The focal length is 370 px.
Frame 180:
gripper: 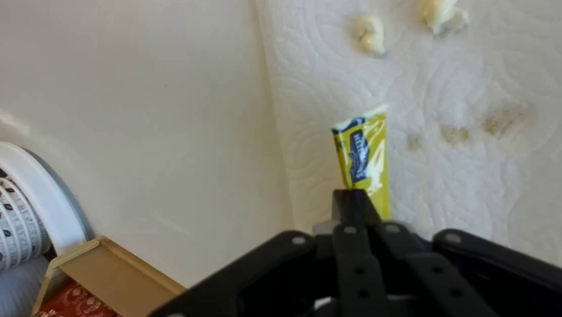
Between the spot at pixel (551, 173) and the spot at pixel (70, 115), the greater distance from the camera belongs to the spot at pixel (70, 115).
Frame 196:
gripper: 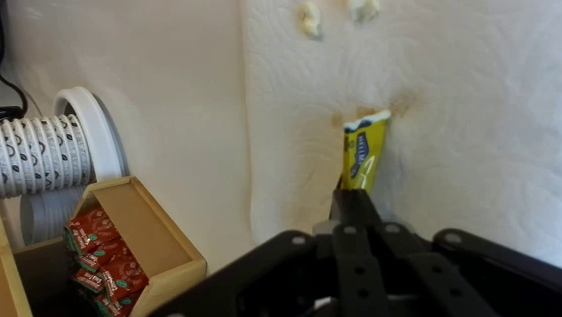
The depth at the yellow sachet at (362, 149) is 6.3 inches.
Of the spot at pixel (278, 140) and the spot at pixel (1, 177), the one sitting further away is the spot at pixel (1, 177).
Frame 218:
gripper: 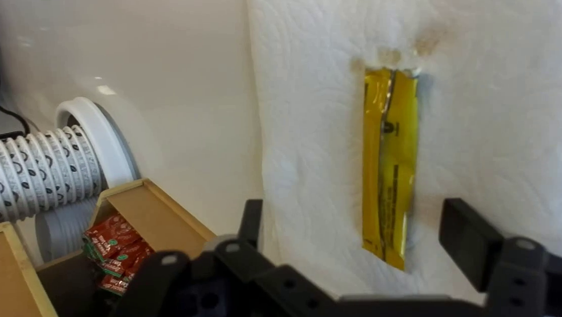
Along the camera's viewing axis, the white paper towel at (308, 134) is 8.2 inches out.
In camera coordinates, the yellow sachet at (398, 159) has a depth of 6.5 inches.
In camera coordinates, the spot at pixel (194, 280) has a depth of 4.3 inches.
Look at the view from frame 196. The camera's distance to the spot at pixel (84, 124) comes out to 17.8 inches.
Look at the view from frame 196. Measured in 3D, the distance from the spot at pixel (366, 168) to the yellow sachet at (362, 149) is 0.4 inches.
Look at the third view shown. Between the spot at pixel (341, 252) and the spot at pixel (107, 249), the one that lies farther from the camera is the spot at pixel (107, 249).
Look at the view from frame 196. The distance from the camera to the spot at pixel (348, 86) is 7.0 inches.
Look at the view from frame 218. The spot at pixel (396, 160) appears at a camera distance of 6.5 inches.
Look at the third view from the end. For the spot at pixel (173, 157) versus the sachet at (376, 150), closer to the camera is the sachet at (376, 150).
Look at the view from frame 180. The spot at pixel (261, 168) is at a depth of 9.1 inches.
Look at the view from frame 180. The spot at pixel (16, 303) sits 15.3 inches from the camera.
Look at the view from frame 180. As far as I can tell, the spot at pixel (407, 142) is 6.9 inches from the camera.
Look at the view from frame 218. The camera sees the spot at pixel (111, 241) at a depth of 13.6 inches.
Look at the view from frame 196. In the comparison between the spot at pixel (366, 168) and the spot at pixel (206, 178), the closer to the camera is the spot at pixel (366, 168).
